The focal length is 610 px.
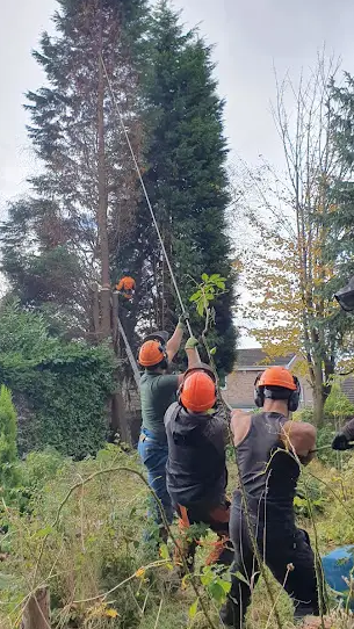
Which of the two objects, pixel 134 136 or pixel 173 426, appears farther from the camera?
pixel 134 136

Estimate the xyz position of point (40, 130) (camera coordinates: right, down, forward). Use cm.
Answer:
(-399, -536, 1744)

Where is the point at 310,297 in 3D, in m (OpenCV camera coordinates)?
(3.25, -0.41, 14.91)

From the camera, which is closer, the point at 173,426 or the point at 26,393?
the point at 173,426

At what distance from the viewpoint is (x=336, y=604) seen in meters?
3.05

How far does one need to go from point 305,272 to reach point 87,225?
20.3ft

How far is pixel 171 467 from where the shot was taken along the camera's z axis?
423cm

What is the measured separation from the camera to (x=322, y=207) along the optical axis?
15.3m

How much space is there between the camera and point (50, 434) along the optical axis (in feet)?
41.7

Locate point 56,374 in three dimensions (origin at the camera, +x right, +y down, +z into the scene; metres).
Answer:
(-2.60, 1.28, 13.00)

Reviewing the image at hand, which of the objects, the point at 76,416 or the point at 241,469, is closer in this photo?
the point at 241,469

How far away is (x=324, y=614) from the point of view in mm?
2444

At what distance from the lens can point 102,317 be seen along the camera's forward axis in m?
15.9

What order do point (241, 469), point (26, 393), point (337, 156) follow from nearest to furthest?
point (241, 469) < point (26, 393) < point (337, 156)

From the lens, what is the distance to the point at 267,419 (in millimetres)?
3391

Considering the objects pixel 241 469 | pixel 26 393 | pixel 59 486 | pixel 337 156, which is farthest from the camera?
pixel 337 156

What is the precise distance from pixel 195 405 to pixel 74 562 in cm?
133

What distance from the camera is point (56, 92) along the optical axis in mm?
17301

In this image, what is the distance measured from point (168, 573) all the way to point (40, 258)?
1331 cm

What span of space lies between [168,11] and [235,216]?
22.6 feet

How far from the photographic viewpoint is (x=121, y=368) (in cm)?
1535

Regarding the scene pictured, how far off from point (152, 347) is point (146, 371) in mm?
285

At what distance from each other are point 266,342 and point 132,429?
13.7 ft
